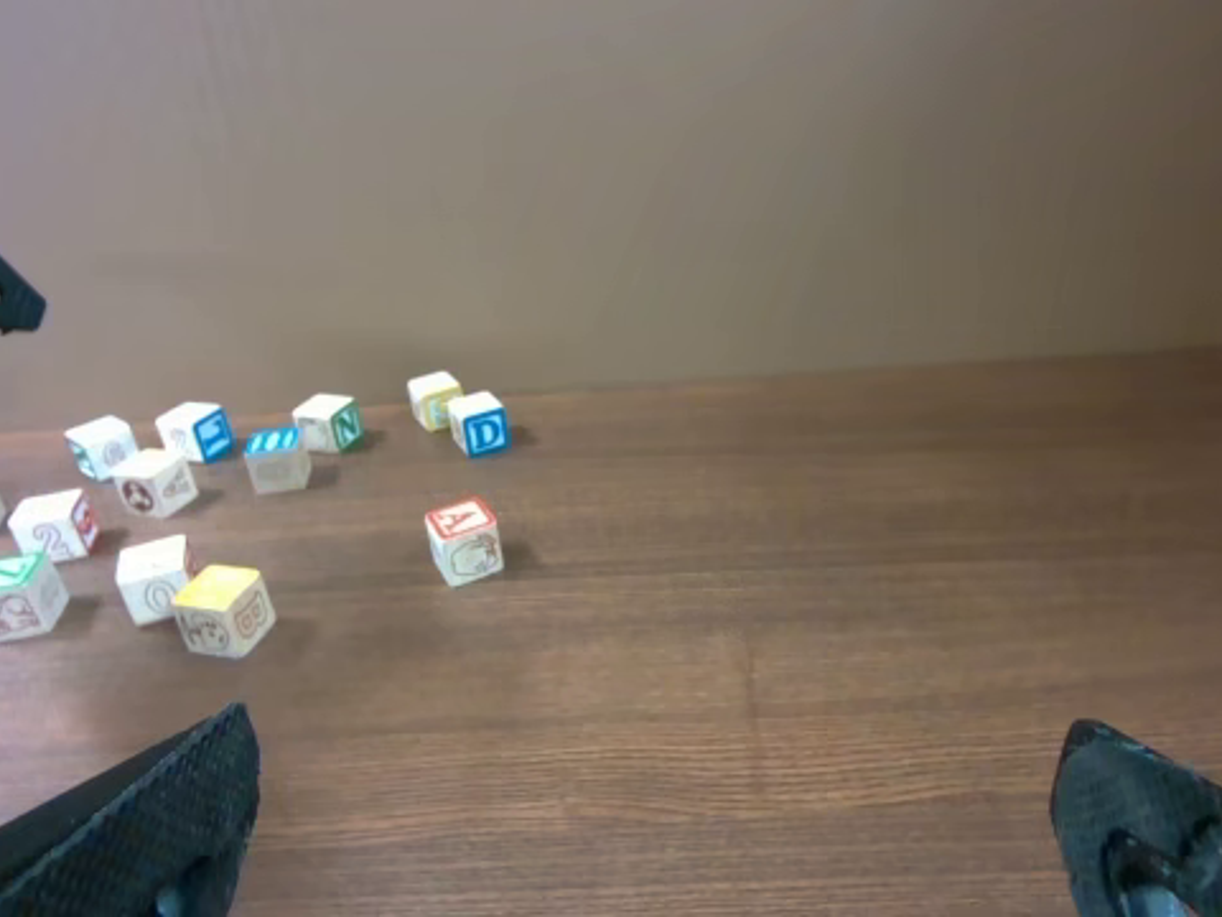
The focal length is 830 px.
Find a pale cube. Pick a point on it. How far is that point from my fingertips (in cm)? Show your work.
Where the fingertips would meet: pixel (654, 759), depth ≈ 9.5 cm
Pale cube: pixel (220, 607), depth ≈ 37.2 cm
Ahead = object depth − fingertip depth = 37.2 − 9.5 = 27.7 cm
Right of the fingertips ≈ -19.8 cm
Down from the fingertips ≈ 3.4 cm
Straight-line distance = √(ahead² + right² + down²) = √(27.7² + (-19.8)² + 3.4²) = 34.2 cm
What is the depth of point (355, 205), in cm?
56.3
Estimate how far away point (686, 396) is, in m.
0.614
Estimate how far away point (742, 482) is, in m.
0.503
